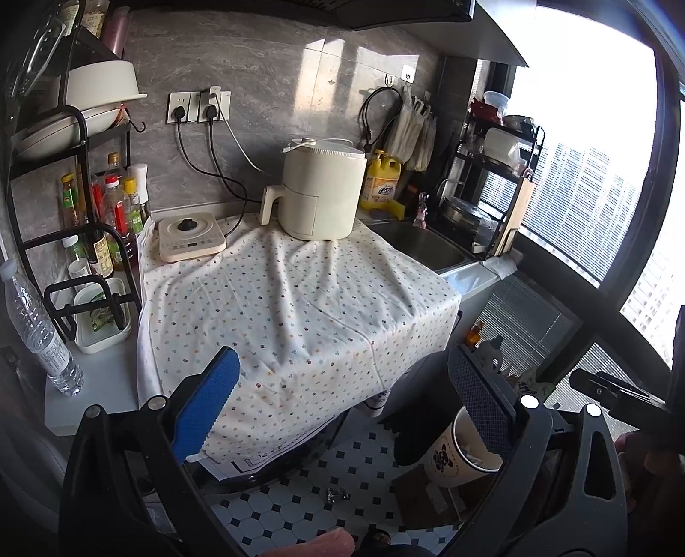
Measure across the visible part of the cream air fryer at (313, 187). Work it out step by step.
Physical span ~ 21.2 cm
Edge pixels: (282, 181), (359, 197)
Apparent span = sqrt((359 - 282)**2 + (197 - 181)**2) = 79 px
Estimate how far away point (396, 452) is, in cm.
107.7
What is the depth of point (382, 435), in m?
1.16
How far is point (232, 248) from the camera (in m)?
0.60
